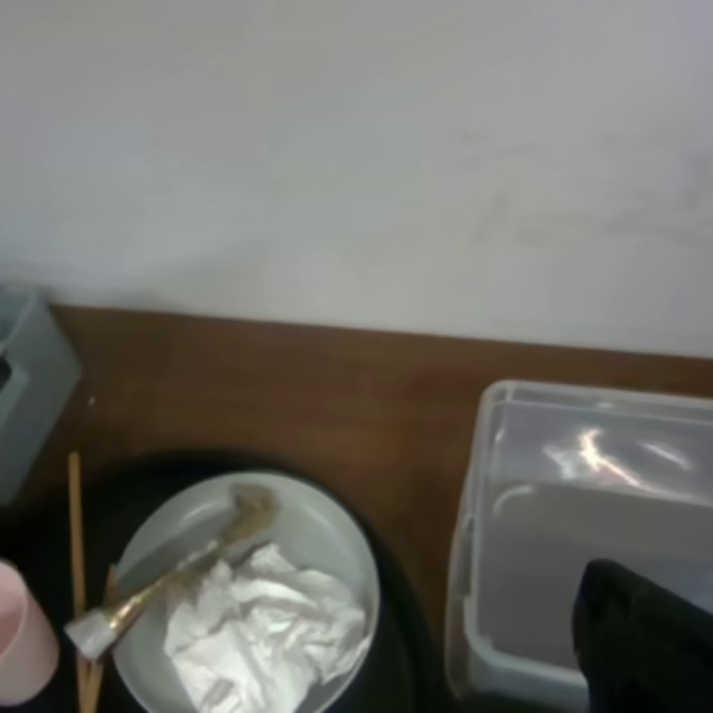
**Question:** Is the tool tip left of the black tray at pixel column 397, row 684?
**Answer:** yes

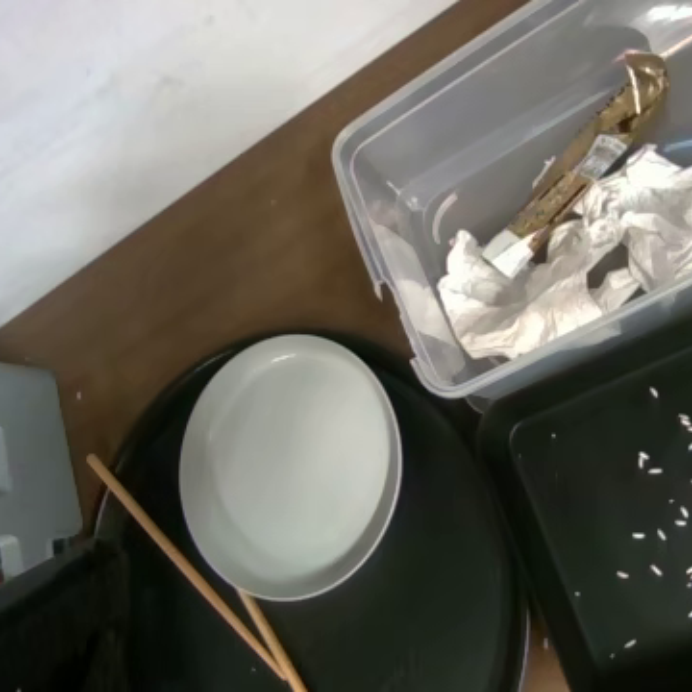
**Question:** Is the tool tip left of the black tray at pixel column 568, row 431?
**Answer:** yes

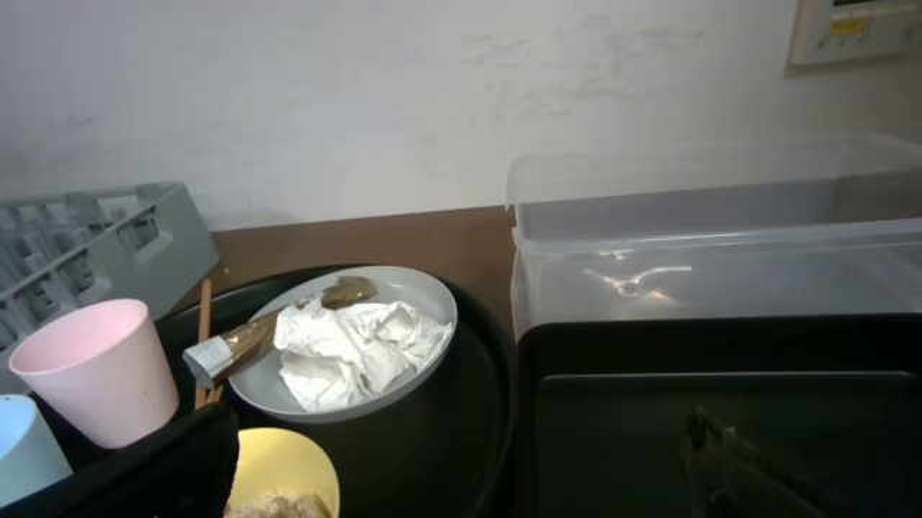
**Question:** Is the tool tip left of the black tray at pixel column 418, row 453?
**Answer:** no

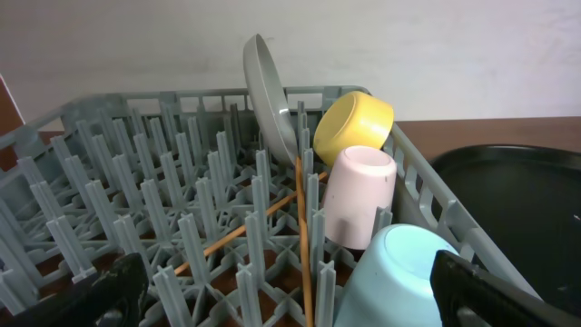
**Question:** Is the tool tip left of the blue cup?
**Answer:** yes

